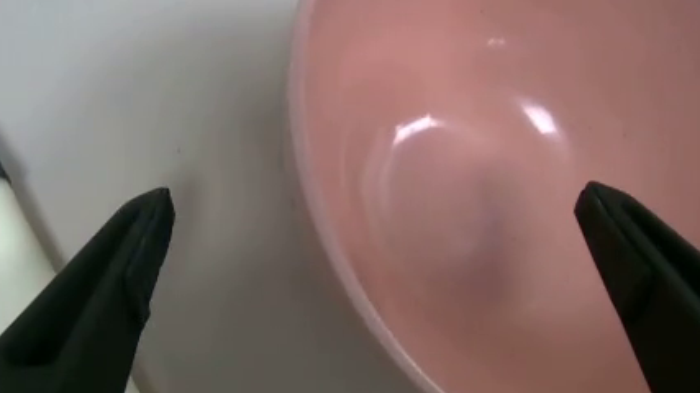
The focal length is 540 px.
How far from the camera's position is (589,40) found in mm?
180

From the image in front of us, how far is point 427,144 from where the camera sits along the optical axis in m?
0.191

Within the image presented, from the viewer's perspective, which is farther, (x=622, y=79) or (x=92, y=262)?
(x=622, y=79)

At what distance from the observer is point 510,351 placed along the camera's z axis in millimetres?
162

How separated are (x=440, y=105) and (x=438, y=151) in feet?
0.060

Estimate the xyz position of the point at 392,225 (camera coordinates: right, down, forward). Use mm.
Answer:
(14, 10, 182)

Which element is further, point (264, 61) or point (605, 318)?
point (264, 61)

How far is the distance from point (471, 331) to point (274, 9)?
0.138 m

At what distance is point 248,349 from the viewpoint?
0.168 m

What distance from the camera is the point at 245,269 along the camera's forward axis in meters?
0.176

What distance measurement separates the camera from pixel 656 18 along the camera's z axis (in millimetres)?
167

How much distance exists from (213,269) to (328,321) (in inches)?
1.64

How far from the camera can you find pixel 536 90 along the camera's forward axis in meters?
0.194

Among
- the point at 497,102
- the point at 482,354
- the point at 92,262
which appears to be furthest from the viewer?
the point at 497,102

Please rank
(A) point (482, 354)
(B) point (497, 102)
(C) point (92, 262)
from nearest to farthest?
(C) point (92, 262), (A) point (482, 354), (B) point (497, 102)

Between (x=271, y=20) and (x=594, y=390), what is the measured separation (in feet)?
0.542

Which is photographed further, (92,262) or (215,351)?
(215,351)

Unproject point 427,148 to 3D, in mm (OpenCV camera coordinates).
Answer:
(27, -17, 191)

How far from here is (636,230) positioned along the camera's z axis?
0.108m

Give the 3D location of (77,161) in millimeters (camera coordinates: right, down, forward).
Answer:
(-86, -11, 170)

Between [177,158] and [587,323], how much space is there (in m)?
0.142

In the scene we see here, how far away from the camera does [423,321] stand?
0.170 metres

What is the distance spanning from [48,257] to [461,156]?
5.44 inches
